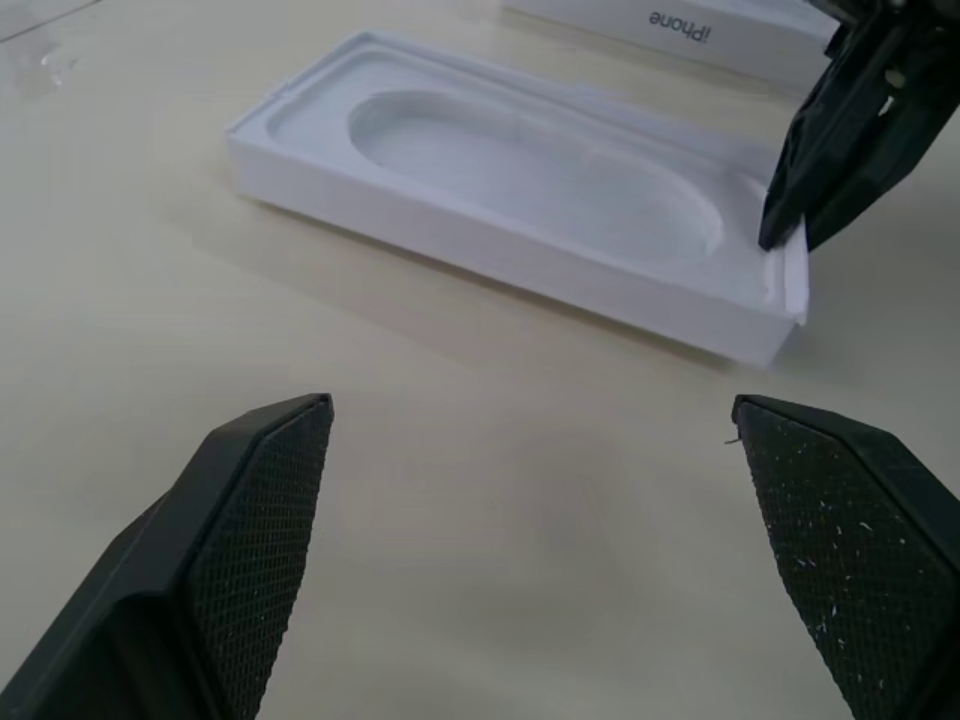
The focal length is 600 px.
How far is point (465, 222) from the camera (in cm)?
17.1
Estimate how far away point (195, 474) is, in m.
0.067
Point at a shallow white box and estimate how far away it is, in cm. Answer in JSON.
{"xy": [618, 210], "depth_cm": 21.2}
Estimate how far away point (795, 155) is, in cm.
17.6
